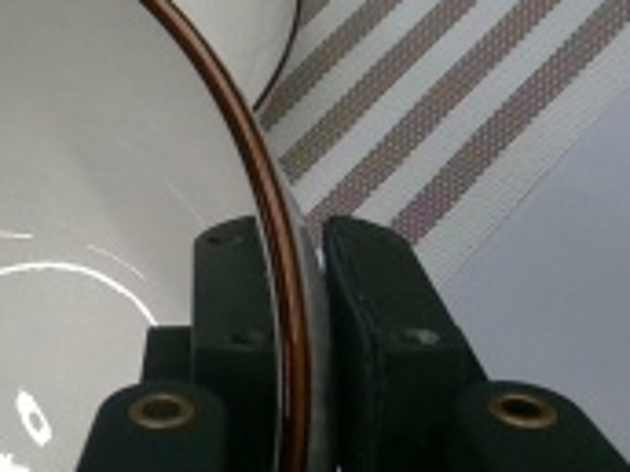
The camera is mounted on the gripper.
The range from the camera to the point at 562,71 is 10.2 in.
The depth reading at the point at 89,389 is 6.7 in.
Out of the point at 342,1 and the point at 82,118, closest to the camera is the point at 82,118.
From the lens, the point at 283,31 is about 10.0 in away.
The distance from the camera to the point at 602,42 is 10.3 in.
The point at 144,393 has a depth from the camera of 2.9 in.
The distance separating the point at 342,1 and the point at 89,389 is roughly 7.1 in.
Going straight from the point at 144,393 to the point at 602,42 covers 9.0 in.
